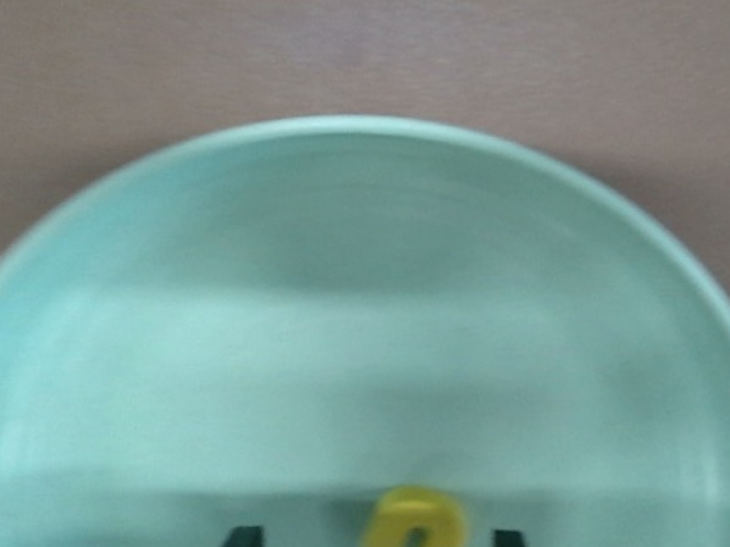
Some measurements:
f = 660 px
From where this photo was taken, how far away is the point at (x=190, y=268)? 6.2 inches
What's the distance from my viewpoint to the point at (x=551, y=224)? 5.5 inches
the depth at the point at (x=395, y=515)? 6.4 inches
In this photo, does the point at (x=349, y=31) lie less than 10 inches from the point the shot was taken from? yes
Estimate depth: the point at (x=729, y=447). 5.6 inches
